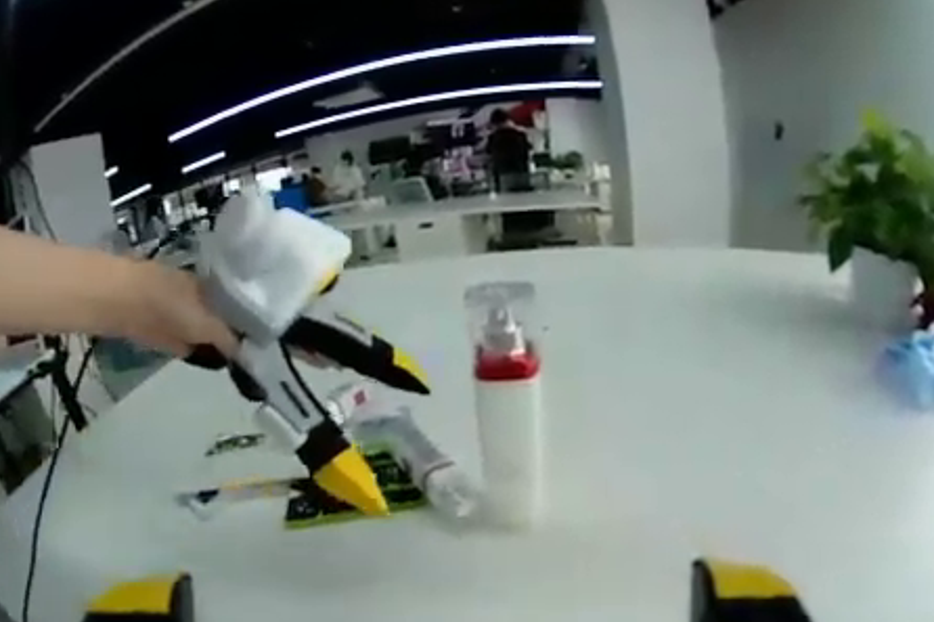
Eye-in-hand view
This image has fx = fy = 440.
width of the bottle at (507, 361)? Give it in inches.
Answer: Around 1.5 inches, I'd say.
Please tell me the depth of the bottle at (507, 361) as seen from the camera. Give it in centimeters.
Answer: Looks like 24.4 centimeters.
